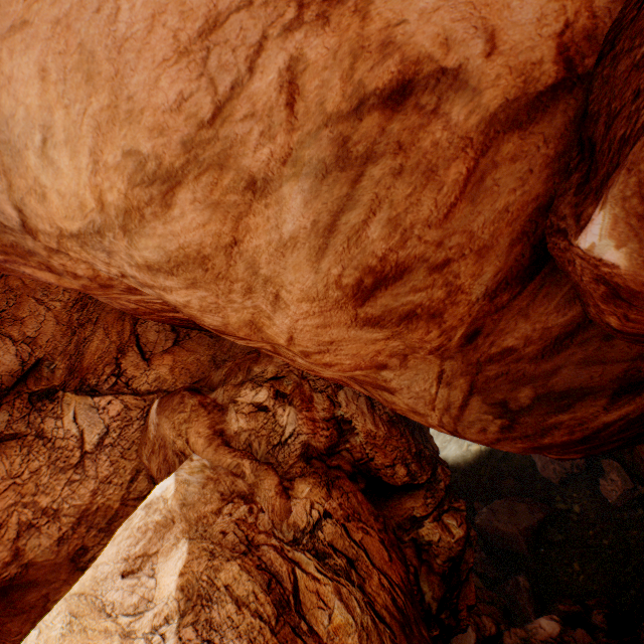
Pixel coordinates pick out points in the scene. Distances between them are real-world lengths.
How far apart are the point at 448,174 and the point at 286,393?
11.1 meters

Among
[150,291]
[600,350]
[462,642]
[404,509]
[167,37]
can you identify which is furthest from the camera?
[462,642]

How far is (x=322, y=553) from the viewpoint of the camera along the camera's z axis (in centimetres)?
1000

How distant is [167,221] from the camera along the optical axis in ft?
18.2

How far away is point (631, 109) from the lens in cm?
380

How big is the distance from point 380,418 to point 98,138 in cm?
1404

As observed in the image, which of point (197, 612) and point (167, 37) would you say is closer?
point (167, 37)

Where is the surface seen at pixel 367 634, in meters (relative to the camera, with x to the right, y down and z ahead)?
(1.18, 8.03, 8.27)

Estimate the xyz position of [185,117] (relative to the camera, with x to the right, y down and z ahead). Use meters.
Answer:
(-2.14, -3.22, 5.06)

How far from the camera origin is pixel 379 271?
220 inches

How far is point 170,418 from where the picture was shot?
1308cm

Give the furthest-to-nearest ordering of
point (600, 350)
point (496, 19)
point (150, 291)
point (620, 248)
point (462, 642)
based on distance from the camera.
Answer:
point (462, 642)
point (150, 291)
point (600, 350)
point (496, 19)
point (620, 248)

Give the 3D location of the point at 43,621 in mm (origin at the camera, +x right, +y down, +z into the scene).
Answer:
(-7061, 7597, 8172)

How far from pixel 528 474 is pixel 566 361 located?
2426 cm

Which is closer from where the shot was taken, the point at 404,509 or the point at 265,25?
the point at 265,25

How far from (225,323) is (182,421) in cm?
750

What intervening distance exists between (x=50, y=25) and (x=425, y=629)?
616 inches

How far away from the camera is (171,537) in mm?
9812

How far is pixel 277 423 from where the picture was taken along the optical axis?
13188mm

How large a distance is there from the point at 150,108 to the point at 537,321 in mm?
7855

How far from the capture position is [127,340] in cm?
1741

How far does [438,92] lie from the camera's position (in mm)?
4648
